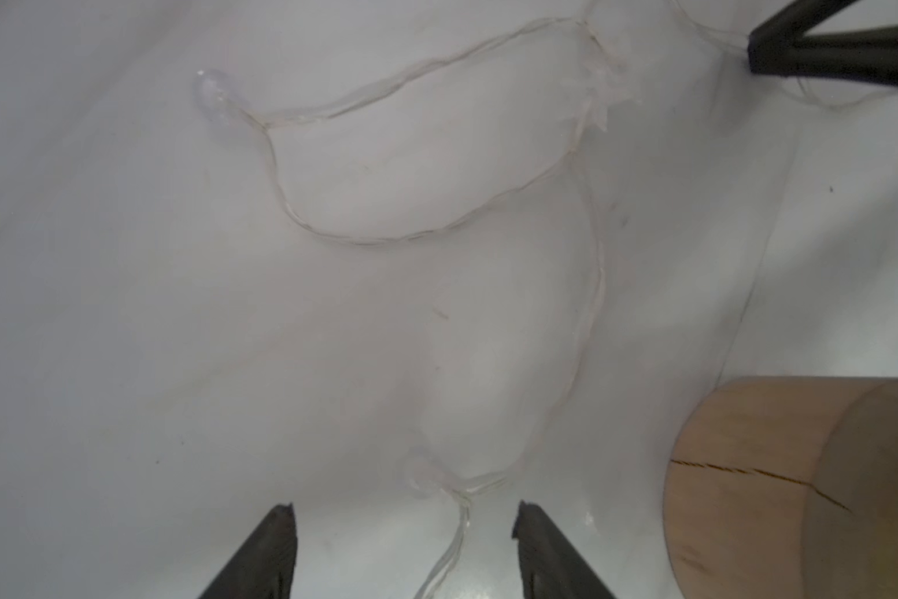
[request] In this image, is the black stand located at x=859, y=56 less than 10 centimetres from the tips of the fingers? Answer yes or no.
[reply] No.
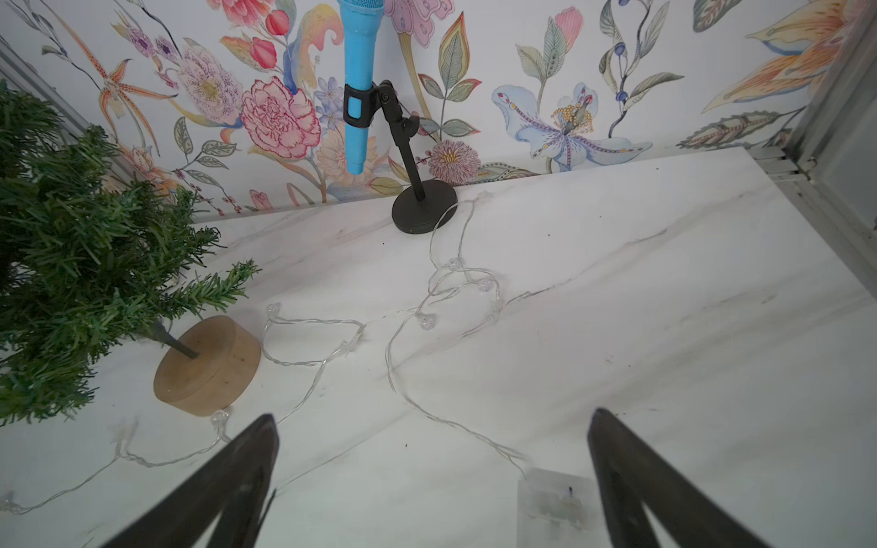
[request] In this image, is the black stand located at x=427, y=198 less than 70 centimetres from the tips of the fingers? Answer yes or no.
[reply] Yes.
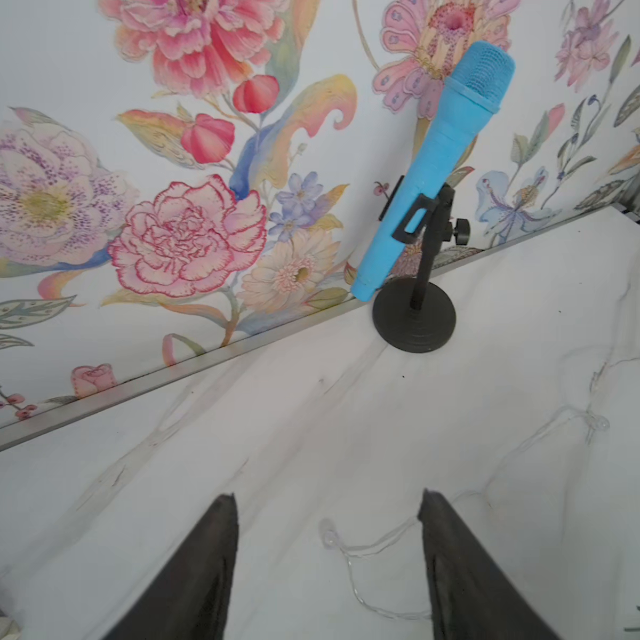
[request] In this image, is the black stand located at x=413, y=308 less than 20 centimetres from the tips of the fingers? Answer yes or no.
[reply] No.
